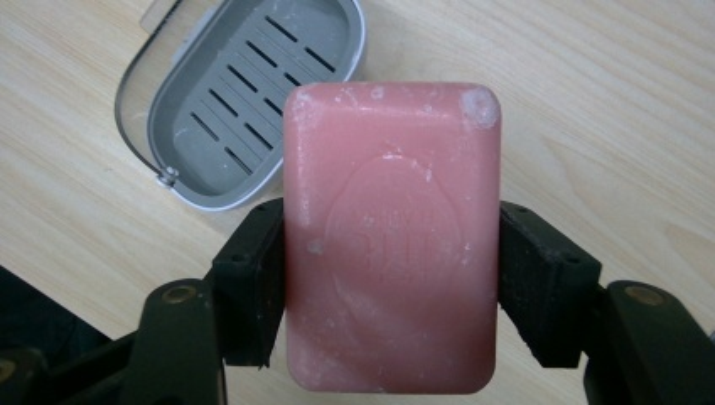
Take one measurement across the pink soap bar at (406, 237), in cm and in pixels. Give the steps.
Real span ≈ 4.8 cm
Opposite edges: (287, 237), (496, 237)
Span in the image = 496 − 287 = 209 px
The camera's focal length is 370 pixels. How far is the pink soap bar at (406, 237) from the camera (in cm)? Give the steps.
Distance = focal length × real span ÷ span in the image = 370 × 4.8 ÷ 209 = 8.5 cm
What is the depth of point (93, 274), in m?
0.245
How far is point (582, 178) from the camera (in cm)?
21.3
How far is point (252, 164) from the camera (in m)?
0.191
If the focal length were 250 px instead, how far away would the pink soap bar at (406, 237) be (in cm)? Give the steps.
Distance = focal length × real span ÷ span in the image = 250 × 4.8 ÷ 209 = 5.7 cm
